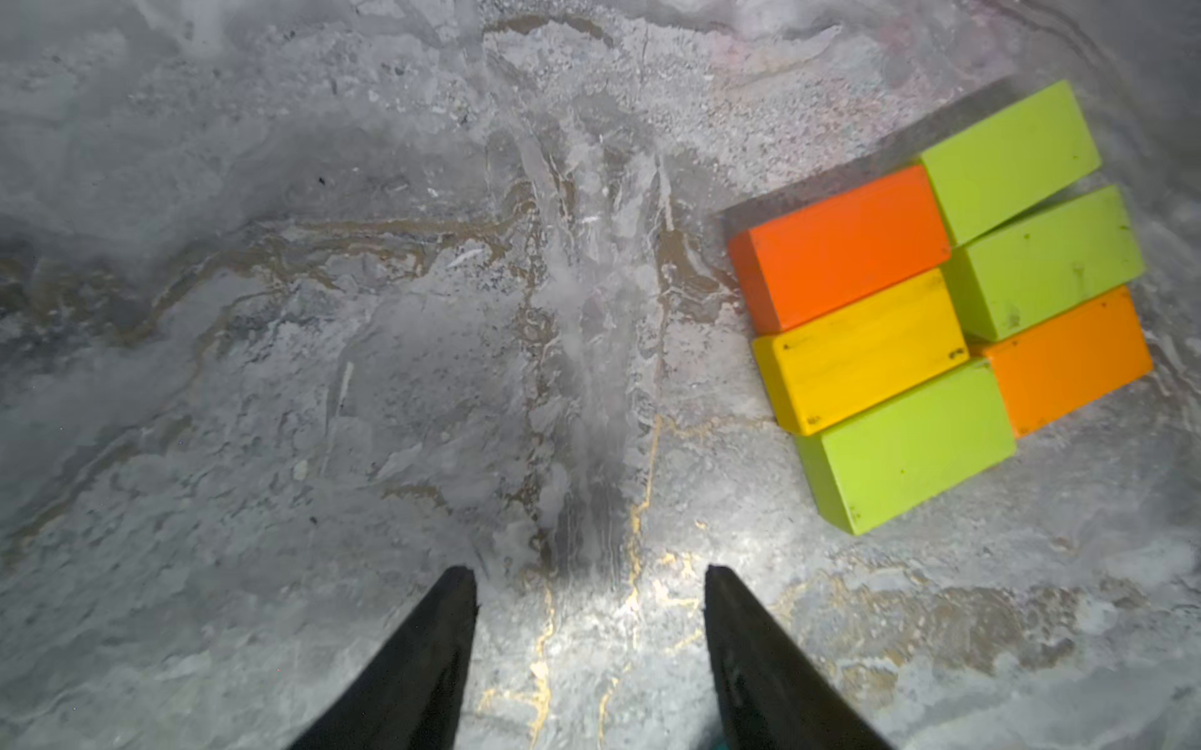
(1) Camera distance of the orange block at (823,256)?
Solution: 12.3 cm
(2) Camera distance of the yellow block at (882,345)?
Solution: 12.4 cm
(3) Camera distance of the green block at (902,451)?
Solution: 12.4 cm
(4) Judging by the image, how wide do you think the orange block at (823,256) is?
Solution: 2.9 cm
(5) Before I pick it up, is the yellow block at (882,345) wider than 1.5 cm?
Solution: yes
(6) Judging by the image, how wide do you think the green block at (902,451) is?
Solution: 3.0 cm
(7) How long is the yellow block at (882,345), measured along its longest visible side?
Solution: 6.0 cm
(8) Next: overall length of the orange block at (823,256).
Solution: 6.2 cm
